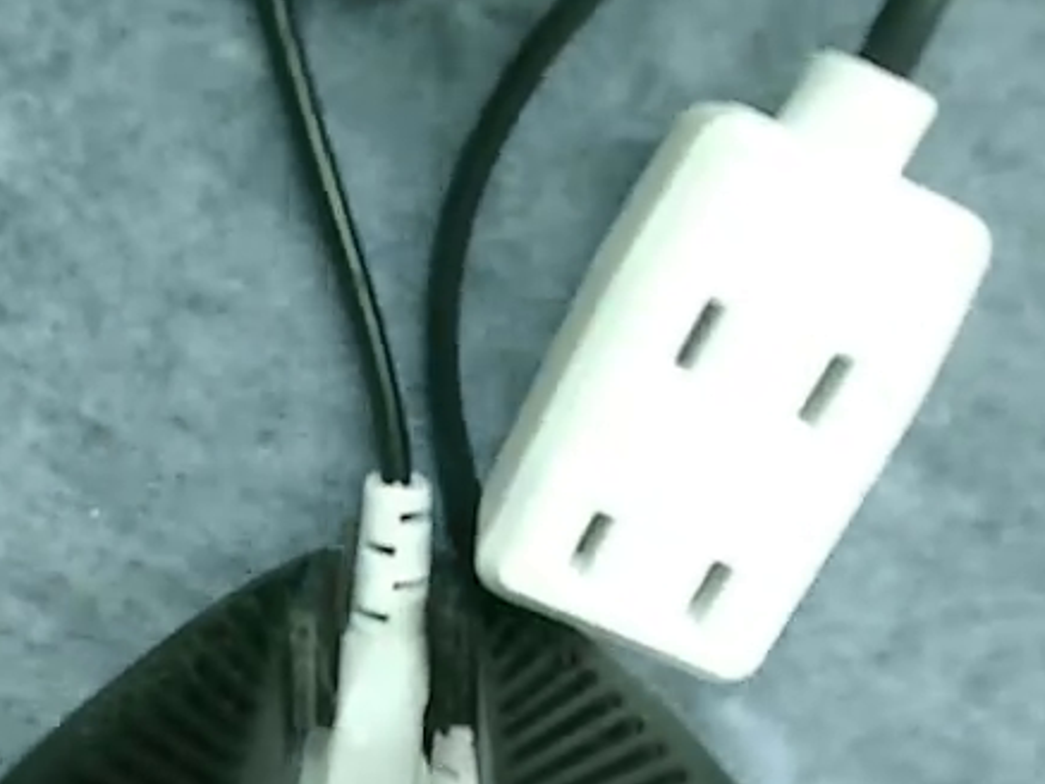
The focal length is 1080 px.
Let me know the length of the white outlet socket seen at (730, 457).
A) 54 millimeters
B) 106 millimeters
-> A
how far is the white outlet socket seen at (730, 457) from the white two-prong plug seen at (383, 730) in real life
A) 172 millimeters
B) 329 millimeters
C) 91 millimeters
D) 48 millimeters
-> D
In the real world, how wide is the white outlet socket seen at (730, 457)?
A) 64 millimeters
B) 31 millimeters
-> B
